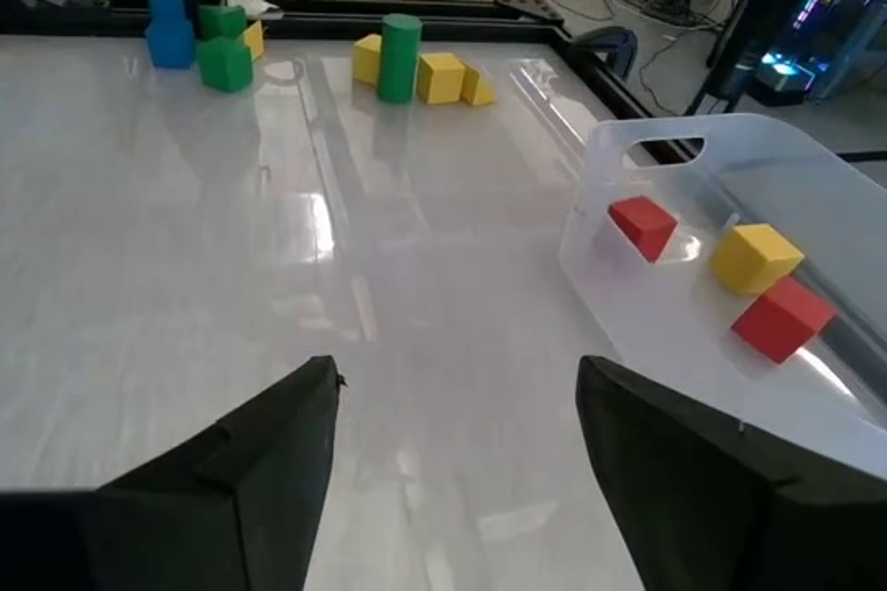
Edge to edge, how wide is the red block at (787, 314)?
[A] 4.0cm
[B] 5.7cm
A

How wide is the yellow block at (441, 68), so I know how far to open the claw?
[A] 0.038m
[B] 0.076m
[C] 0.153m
A

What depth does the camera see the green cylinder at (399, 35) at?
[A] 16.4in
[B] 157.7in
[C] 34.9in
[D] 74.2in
A

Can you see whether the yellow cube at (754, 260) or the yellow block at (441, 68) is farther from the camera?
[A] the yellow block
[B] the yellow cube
A

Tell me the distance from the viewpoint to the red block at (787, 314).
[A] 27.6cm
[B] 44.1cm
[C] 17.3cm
A

